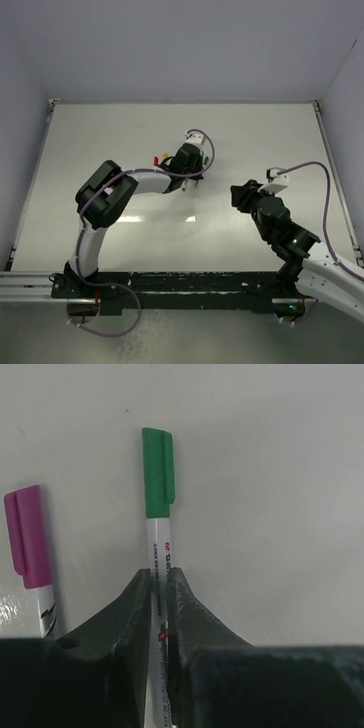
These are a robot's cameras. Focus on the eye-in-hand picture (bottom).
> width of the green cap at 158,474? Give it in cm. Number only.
1.3
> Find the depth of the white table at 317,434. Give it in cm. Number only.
18.7
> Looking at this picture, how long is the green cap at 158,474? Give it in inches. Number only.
1.5
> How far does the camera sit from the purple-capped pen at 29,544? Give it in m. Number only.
0.135
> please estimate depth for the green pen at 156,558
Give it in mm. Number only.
155
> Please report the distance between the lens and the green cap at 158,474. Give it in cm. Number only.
15.2
